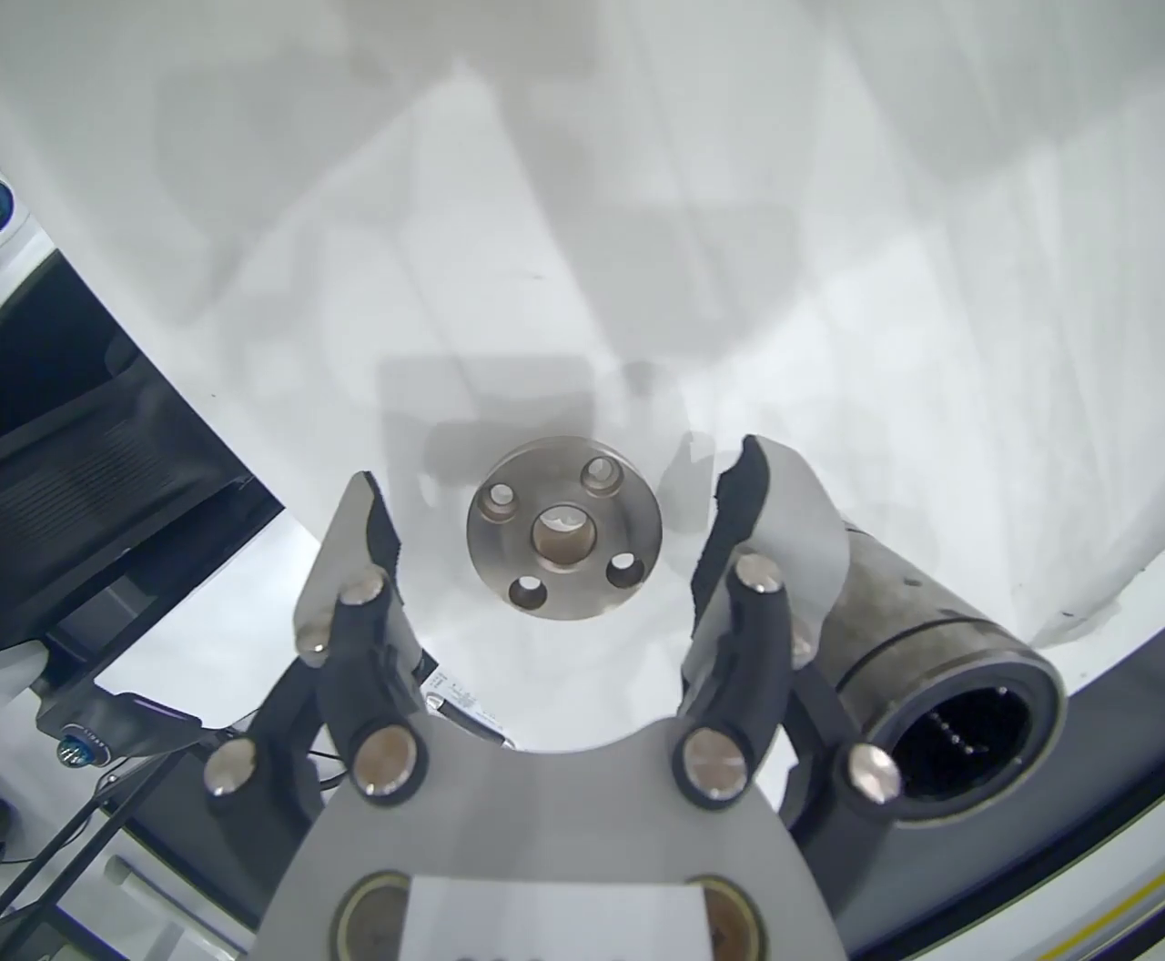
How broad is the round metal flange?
Approximately 5.1 centimetres.
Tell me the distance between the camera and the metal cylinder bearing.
Approximately 8.0 centimetres.
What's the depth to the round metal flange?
Approximately 12.1 centimetres.
